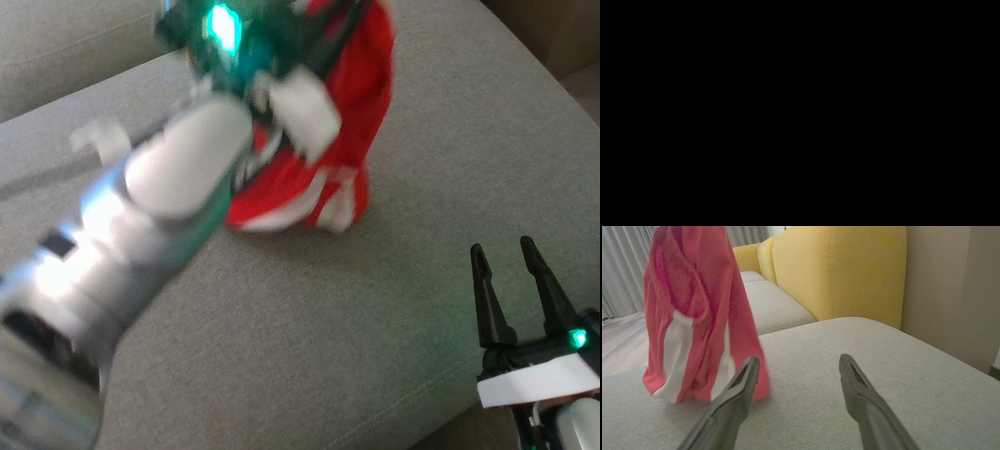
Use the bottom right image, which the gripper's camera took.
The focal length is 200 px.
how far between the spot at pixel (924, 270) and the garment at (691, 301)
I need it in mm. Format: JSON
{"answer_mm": 692}
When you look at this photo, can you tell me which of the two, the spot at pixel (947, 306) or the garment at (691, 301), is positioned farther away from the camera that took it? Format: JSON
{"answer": "spot at pixel (947, 306)"}
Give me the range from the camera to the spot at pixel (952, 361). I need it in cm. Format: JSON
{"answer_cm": 32.7}
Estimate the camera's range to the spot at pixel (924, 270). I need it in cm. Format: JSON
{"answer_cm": 64.2}
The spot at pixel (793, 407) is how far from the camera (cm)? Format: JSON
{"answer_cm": 26.1}
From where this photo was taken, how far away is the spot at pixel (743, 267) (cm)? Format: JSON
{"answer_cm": 265.2}
